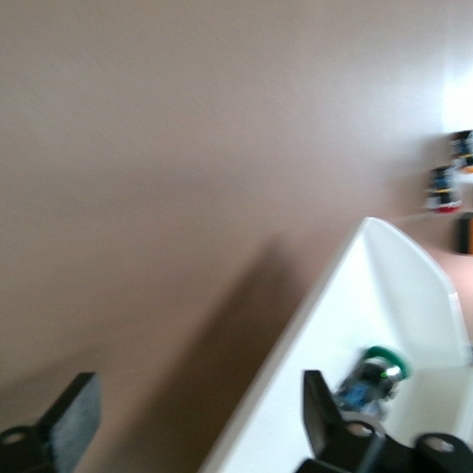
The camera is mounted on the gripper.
**What's the left-right separation from the fingertips to the button at (374, 378)?
A: 14 cm left
B: 14 cm right**
B: 14 cm right

**The gripper tips — how far from the drawer at (404, 293)?
A: 45 cm
B: 18 cm
C: 29 cm**
C: 29 cm

**How far must I push the gripper forward so the fingertips line up with the button at (374, 378)?
A: 67 cm
B: 129 cm
C: 18 cm
D: 34 cm**
C: 18 cm

